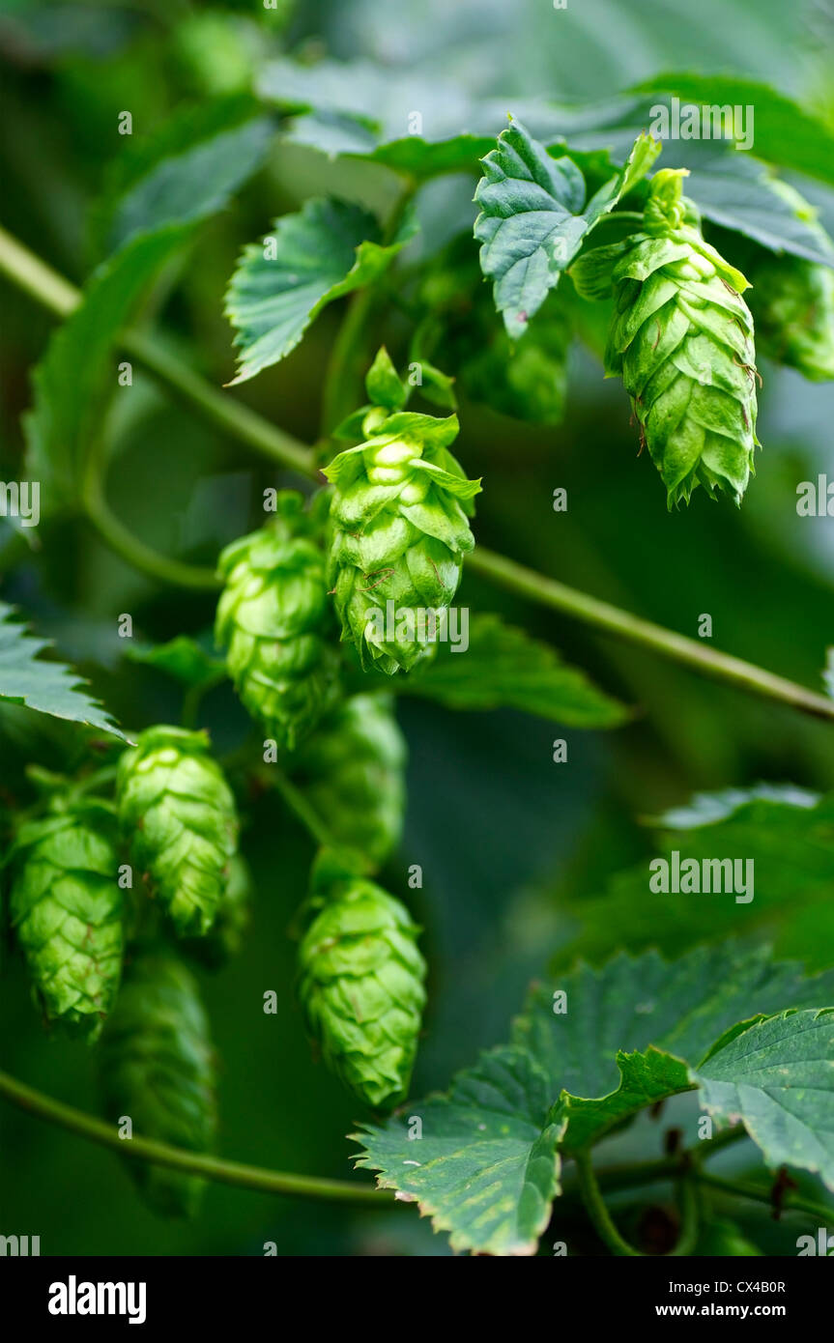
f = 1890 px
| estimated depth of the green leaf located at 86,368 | 27.5 cm |
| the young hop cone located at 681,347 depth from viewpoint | 20.6 cm |
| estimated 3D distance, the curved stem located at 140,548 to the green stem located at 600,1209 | 12.7 cm |
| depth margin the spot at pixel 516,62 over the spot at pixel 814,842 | 9.0 cm |
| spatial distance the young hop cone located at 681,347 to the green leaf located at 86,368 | 10.4 cm |
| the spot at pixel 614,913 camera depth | 28.6 cm |
